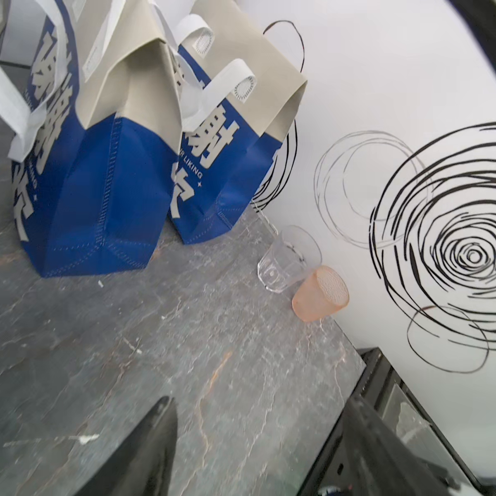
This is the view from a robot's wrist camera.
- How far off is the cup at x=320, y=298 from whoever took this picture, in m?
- Estimated at 0.438 metres.
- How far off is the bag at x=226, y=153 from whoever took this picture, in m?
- Estimated at 0.349 metres.
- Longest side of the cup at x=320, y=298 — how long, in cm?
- Somewhere around 9.7 centimetres.
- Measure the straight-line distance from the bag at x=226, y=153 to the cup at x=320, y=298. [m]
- 0.248 metres
